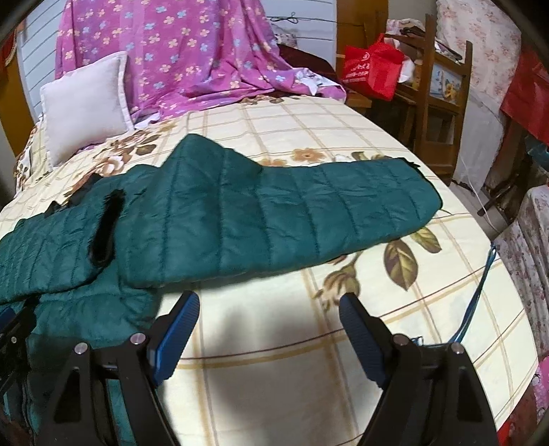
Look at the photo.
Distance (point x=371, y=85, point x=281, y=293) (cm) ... 94.2
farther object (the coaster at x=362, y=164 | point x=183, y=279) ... not in view
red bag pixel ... x=373, y=70
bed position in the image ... x=347, y=136
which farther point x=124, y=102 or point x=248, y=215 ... point x=124, y=102
